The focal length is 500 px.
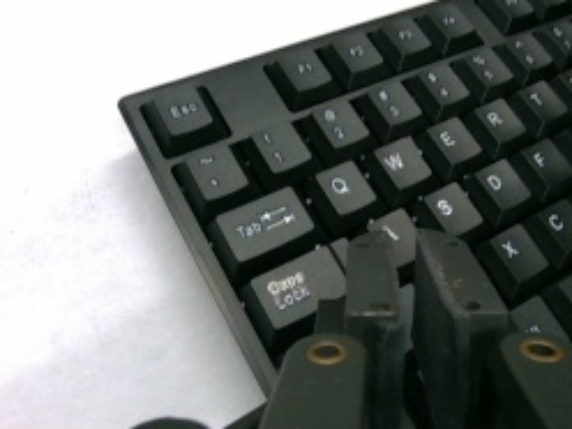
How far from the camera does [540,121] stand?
15.0cm

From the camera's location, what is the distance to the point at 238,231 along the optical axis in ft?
0.422

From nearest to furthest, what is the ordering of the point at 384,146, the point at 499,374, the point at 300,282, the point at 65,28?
the point at 499,374 < the point at 300,282 < the point at 384,146 < the point at 65,28

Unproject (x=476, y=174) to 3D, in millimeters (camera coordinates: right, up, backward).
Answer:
(55, 12, -140)

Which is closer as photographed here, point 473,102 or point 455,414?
point 455,414

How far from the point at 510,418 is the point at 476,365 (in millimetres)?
11

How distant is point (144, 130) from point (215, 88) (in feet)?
0.079

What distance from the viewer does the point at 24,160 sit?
16.0 cm

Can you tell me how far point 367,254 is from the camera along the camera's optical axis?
9.3 cm

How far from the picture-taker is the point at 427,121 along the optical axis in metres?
0.151

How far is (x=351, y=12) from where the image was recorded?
0.200m

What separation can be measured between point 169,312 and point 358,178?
6.2cm

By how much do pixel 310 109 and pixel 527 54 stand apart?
7.9 centimetres

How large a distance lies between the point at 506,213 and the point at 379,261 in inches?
2.54

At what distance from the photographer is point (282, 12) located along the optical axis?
198 mm

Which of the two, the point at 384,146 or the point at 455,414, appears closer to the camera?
the point at 455,414

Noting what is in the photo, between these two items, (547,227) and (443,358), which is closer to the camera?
(443,358)

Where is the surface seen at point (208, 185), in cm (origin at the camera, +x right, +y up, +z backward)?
(-1.9, 0.7, -13.4)

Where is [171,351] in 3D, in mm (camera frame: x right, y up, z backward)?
(-29, -36, -134)

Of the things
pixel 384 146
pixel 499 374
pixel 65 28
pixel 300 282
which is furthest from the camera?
pixel 65 28

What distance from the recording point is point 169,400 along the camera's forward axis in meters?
0.128

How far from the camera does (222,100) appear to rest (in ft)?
0.498

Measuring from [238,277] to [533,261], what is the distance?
0.259ft
